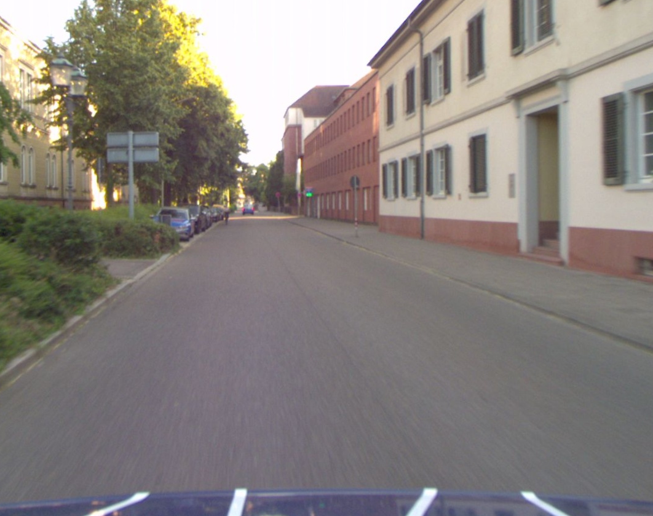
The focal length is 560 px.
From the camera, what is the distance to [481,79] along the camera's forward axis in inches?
633

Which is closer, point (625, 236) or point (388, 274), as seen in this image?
point (625, 236)

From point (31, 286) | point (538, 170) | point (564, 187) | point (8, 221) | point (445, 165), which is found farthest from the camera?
point (445, 165)

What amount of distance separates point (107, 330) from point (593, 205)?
9332 mm

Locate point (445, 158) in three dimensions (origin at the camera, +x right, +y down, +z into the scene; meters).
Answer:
(3.96, -3.60, 20.48)

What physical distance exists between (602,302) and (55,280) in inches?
324

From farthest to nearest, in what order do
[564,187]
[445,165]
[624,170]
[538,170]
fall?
1. [445,165]
2. [538,170]
3. [564,187]
4. [624,170]

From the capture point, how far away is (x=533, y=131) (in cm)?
1401

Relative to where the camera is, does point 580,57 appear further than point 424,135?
No

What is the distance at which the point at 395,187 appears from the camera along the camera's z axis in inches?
1054

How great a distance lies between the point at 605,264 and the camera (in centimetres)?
1138

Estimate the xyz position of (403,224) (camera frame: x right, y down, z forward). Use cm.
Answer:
(297, -149, 2442)

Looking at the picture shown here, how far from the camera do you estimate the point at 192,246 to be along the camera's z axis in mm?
21946

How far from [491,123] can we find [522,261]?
13.2 ft

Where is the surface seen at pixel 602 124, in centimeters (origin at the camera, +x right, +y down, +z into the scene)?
(501, -255, 1127)

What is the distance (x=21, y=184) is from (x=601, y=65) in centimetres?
4261

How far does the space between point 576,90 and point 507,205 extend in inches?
152

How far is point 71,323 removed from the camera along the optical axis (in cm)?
719

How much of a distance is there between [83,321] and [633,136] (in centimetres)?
955

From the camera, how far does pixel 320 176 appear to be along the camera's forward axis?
57.4 m

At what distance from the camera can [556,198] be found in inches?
563

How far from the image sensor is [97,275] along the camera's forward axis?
9.63 metres

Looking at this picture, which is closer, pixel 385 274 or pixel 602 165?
pixel 602 165
